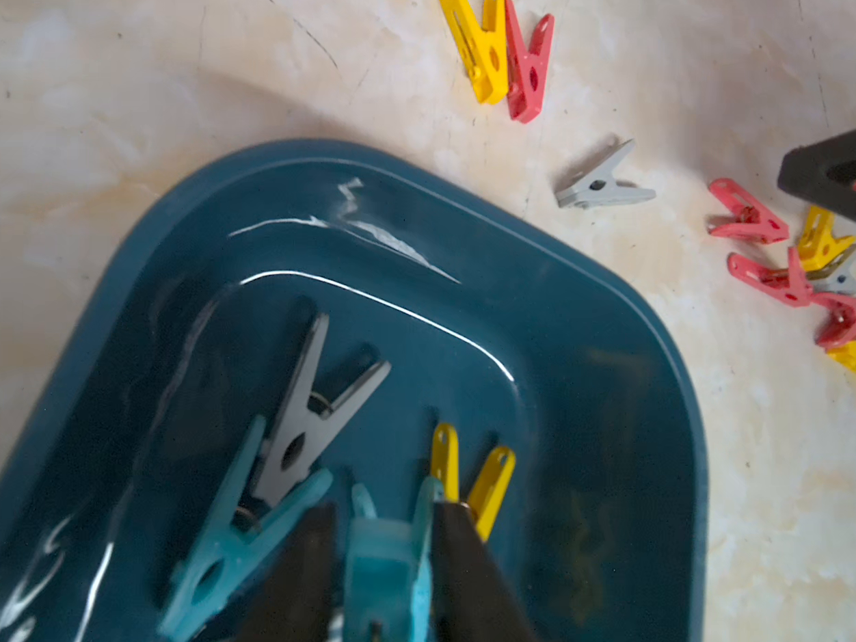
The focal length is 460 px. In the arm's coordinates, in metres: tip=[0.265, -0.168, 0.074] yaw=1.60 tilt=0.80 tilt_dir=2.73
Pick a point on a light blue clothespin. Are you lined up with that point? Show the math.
Light blue clothespin: pixel (384, 572)
Where the gripper would land if lowered straight down: (380, 528)
Error right in the image: about -0.005 m
Error up in the image: about -0.003 m
Image right, in the arm's axes = (cos(yaw), sin(yaw)) = (cos(1.60), sin(1.60)) = (-0.029, 1.000)
Image up, in the arm's axes = (-sin(yaw), cos(yaw)) = (-1.000, -0.029)
Move = error right * image right + error up * image up = -0.005 * (-0.029, 1.000) + (-0.003) * (-1.000, -0.029) = (0.003, -0.005) m
Target = tip + move = (0.265, -0.168) + (0.003, -0.005) = (0.268, -0.173) m
Length of the move = sqrt(0.003^2 + (-0.005)^2) = 0.006 m
Lined up (within 0.02 m)? 0.006 < 0.02, so yes
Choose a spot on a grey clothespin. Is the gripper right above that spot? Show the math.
Grey clothespin: pixel (314, 417)
Where the gripper would land if lowered straight down: (380, 528)
Error right in the image: about 0.000 m
Error up in the image: about 0.018 m
Image right, in the arm's axes = (cos(yaw), sin(yaw)) = (cos(1.60), sin(1.60)) = (-0.029, 1.000)
Image up, in the arm's axes = (-sin(yaw), cos(yaw)) = (-1.000, -0.029)
Move = error right * image right + error up * image up = 0.000 * (-0.029, 1.000) + 0.018 * (-1.000, -0.029) = (-0.018, -0.001) m
Target = tip + move = (0.265, -0.168) + (-0.018, -0.001) = (0.247, -0.169) m
Length of the move = sqrt((-0.018)^2 + (-0.001)^2) = 0.018 m
Lined up (within 0.02 m)? 0.018 < 0.02, so yes
